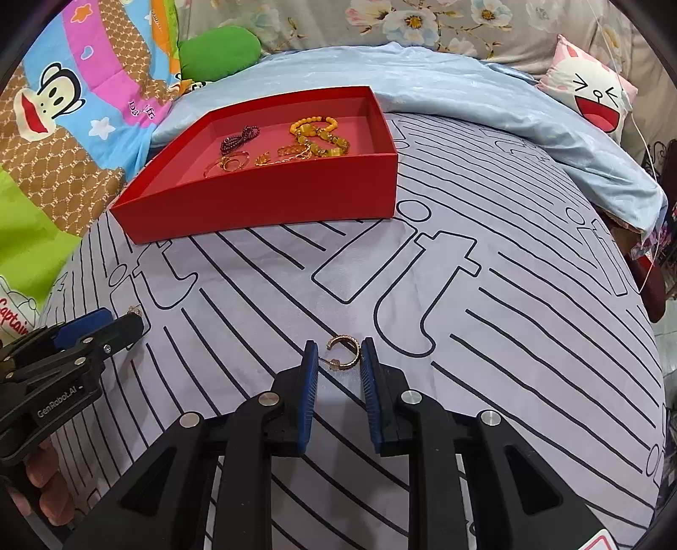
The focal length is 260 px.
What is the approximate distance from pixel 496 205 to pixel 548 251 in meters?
0.059

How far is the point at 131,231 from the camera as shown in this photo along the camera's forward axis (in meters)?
0.179

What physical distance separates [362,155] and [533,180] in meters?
0.209

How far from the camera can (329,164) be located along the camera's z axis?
142mm

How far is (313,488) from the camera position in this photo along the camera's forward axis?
91 millimetres

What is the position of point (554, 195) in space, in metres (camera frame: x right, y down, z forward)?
(0.222, -0.093, 0.193)

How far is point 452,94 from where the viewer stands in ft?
0.996

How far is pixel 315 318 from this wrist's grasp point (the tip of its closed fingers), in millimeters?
26

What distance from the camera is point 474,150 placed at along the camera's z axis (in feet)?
0.802

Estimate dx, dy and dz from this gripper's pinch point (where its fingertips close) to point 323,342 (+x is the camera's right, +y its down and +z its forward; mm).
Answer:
(-10, -7, 4)

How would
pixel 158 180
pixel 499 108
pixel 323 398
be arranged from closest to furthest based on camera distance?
pixel 323 398
pixel 158 180
pixel 499 108

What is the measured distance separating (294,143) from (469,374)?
293 mm

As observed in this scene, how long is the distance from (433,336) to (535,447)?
0.086 meters

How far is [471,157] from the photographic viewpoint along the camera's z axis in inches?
9.14

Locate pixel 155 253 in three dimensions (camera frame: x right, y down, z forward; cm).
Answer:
(-16.1, -2.7, 18.8)

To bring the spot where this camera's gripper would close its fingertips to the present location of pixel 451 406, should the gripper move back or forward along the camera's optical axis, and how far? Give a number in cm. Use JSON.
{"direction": "back", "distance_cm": 2.3}

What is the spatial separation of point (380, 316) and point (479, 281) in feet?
0.217

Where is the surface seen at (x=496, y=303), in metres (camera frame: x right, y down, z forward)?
(0.091, 0.011, 0.134)

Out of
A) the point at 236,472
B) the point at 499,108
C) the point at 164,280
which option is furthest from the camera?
the point at 499,108

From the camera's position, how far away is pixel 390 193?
0.521 ft

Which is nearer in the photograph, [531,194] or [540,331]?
[540,331]

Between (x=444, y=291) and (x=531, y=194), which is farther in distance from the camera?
(x=531, y=194)

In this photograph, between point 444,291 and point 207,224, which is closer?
point 444,291

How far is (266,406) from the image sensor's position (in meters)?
0.072

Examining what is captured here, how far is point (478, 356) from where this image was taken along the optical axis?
11.8 cm

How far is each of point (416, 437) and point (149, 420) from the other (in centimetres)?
14.8

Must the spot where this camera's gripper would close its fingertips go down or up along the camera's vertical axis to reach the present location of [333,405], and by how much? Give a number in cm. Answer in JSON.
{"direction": "down", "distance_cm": 2.0}
